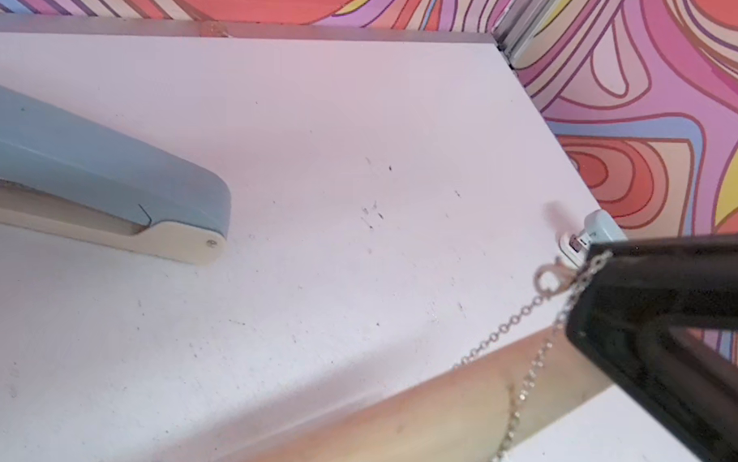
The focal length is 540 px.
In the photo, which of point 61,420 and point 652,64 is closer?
point 61,420

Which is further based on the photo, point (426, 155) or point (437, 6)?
point (437, 6)

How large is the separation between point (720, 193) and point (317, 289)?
1.548 ft

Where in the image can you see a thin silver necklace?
(512,417)

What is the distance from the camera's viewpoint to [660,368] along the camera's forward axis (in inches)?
3.69

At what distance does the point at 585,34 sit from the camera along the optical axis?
687 millimetres

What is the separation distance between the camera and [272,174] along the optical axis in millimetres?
436

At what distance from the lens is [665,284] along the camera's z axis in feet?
0.299

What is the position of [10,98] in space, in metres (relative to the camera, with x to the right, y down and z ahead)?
(-0.181, -0.061, 0.301)

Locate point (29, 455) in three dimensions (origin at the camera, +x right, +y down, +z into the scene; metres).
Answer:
(-0.166, 0.105, 0.273)

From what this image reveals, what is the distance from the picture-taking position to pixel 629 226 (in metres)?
0.672

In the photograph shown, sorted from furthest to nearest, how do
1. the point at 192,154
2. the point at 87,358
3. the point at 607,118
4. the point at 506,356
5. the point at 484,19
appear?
1. the point at 484,19
2. the point at 607,118
3. the point at 192,154
4. the point at 87,358
5. the point at 506,356

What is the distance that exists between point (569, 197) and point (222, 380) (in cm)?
43.6

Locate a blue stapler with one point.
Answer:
(77, 168)

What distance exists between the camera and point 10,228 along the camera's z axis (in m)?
0.330

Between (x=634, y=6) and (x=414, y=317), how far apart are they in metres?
0.459

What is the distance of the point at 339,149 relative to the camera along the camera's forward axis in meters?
0.484

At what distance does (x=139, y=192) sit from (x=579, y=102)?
57.5 cm

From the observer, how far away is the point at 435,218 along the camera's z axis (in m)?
0.493
